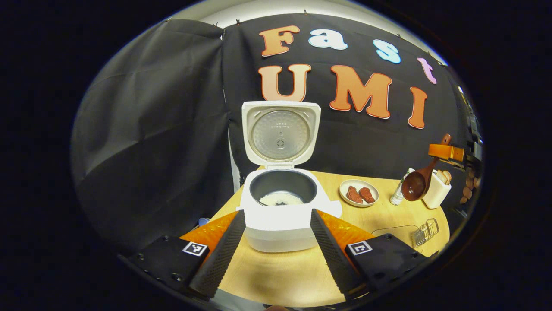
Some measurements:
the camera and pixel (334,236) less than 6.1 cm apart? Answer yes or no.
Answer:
no
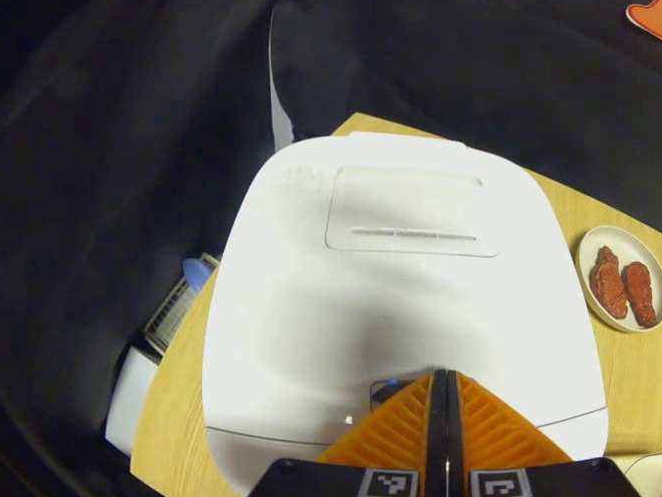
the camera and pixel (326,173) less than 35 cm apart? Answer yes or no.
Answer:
yes
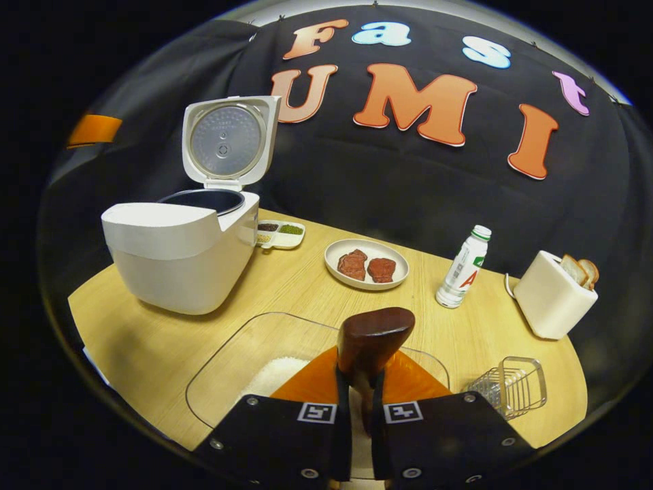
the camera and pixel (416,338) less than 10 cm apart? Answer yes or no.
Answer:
no
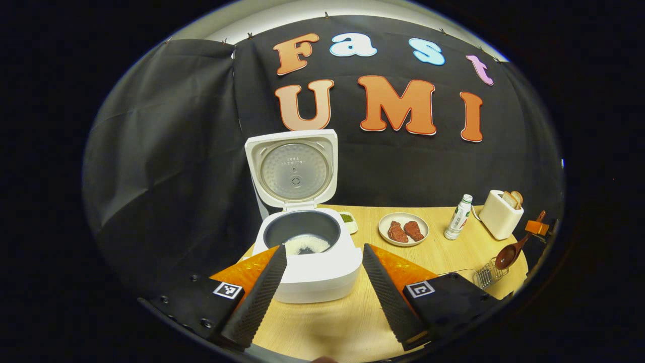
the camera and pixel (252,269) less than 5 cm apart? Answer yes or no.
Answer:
no
